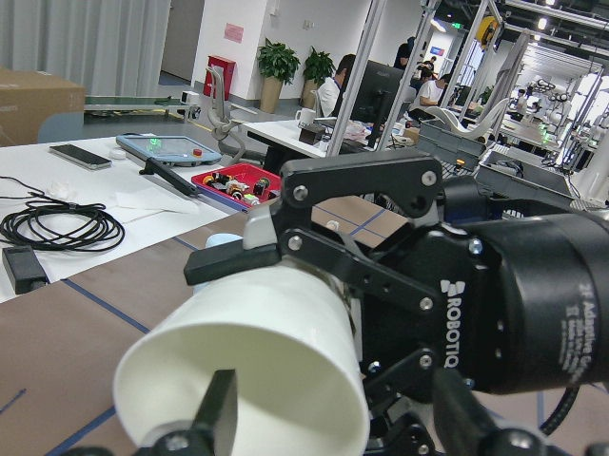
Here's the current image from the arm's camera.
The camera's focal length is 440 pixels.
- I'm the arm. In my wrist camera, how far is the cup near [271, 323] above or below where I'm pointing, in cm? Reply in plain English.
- Looks like 3.3 cm up.
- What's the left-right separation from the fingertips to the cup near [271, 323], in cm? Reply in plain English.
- 2.3 cm left, approximately.
